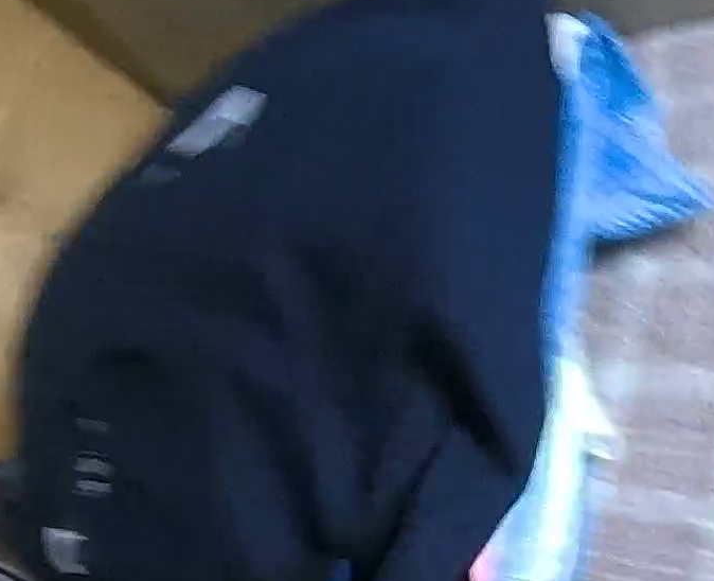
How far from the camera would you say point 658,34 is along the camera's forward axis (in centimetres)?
25.3

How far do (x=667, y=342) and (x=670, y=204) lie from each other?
0.047 m

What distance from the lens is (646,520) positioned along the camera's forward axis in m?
0.169

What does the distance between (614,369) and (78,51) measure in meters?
0.468

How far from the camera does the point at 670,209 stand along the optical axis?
0.200 m

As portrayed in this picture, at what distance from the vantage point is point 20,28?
0.451 meters

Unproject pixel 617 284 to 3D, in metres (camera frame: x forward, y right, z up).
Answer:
(0.216, 0.090, 0.004)

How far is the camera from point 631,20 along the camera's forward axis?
0.253 meters

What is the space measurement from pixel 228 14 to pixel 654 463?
343 mm

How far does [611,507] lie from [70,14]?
19.32 inches

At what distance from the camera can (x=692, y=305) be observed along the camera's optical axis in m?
0.190

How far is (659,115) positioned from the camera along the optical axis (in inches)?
9.32

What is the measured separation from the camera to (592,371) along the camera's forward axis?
0.208 meters

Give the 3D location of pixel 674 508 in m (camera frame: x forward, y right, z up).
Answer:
(0.165, 0.092, -0.060)

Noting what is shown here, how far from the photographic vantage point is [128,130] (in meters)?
0.486

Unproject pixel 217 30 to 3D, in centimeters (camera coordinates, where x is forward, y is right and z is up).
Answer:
(39.2, -8.9, 17.0)
